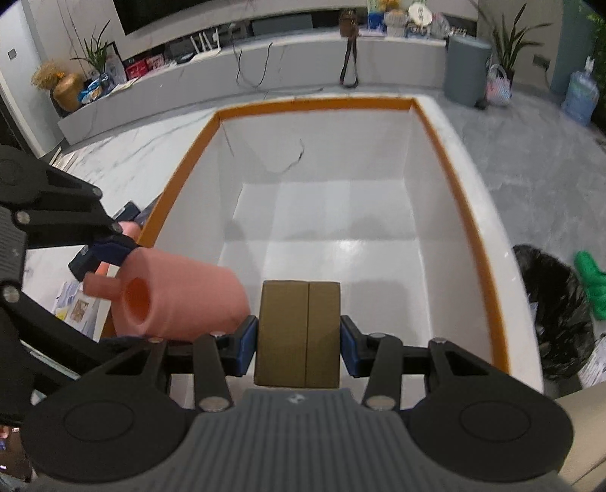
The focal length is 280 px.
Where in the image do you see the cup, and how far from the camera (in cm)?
(178,299), 13.9 cm

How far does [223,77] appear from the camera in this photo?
1.462 m

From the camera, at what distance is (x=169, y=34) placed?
1366 millimetres

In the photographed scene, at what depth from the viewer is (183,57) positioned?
144.4 cm

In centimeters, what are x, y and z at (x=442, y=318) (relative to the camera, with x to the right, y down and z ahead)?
(11.2, 4.9, 19.6)

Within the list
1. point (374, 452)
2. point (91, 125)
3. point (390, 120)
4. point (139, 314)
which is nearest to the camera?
point (374, 452)

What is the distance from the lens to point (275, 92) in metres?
1.499

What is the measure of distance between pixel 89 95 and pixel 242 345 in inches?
99.55

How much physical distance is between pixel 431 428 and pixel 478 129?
1.468 metres

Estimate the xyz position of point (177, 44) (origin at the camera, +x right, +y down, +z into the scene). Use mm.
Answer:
(-833, -1457, 1431)

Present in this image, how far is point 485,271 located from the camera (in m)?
0.135

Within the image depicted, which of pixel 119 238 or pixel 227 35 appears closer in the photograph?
pixel 119 238

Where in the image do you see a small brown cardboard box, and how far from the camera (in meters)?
[299, 333], 0.129 meters

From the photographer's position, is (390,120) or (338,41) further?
(338,41)

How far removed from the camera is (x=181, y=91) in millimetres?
1532

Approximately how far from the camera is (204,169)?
10.59 inches

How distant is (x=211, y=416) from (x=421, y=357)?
7.0cm

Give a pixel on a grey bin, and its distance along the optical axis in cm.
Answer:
(466, 67), 103.7 cm

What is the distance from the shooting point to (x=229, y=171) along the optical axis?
333mm

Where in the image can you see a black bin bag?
(557,302)

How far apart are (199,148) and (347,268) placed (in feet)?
0.618
